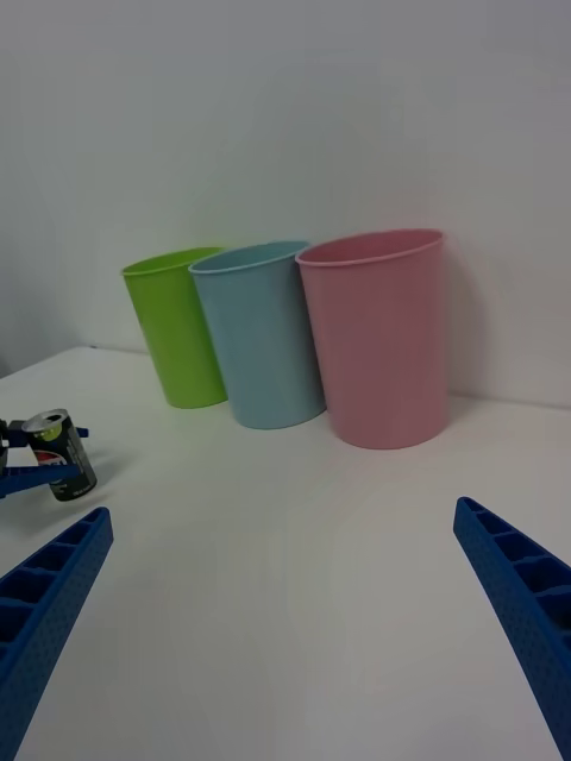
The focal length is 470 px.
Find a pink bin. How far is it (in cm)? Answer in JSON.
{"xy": [377, 321], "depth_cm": 44.6}
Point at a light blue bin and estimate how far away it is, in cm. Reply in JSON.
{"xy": [256, 313], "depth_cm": 53.3}
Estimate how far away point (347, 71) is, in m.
0.476
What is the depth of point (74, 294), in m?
1.030
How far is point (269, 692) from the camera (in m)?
0.313
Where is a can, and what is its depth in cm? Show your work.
Position in the image: (54, 436)
Endpoints: (41, 413), (78, 496)
Size in the image = √((78 - 41)² + (496 - 413)²) = 91 px
Real size ≈ 10.9 cm
Distance from the camera = focal length · real size / size in the image = 470 · 10.9 / 91 = 56.3 cm
